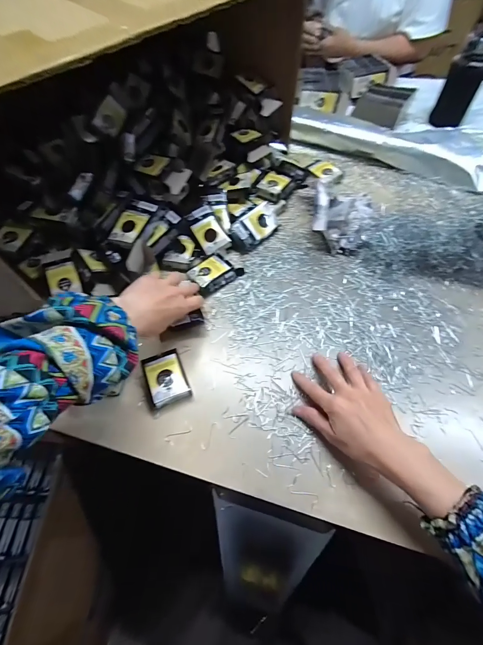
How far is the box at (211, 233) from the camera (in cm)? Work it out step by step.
Edge pixels: (193, 210), (220, 251)
Actual span ≈ 9.0 cm
Apparent span = √((220 − 193)² + (251 − 210)²) = 49 px
Focal length ≈ 300 px
Distance = focal length × actual span ÷ apparent span = 300 × 9.0 ÷ 49 = 55.1 cm
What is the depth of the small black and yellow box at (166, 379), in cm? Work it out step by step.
Edge pixels: (154, 356), (173, 403)
Actual span ≈ 7.2 cm
Apparent span = √((173 − 154)² + (403 − 356)²) = 51 px
Distance = focal length × actual span ÷ apparent span = 300 × 7.2 ÷ 51 = 42.4 cm
